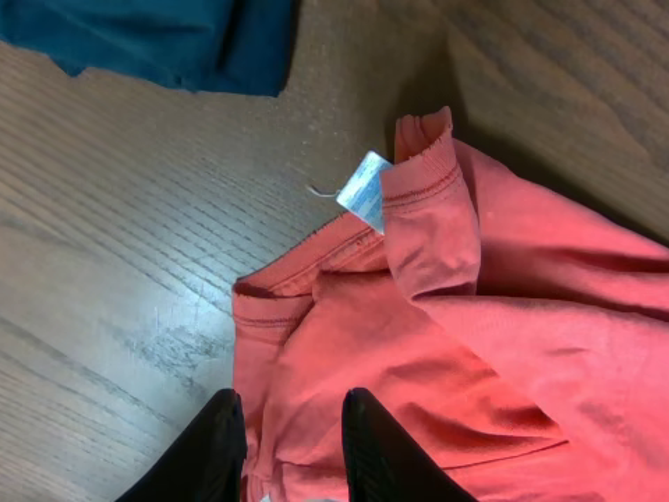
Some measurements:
pixel (453, 74) to pixel (470, 448) dist (centimeters) ... 20.2
pixel (453, 74) distance from viewpoint (centimeters) ... 23.4
pixel (488, 326) to pixel (666, 134) dist (centimeters) ... 13.6
depth of pixel (492, 367) (centimeters) ... 24.4
pixel (470, 448) depth (from camera) (centimeters) ... 26.1
pixel (666, 134) camera range (centimeters) ... 24.7
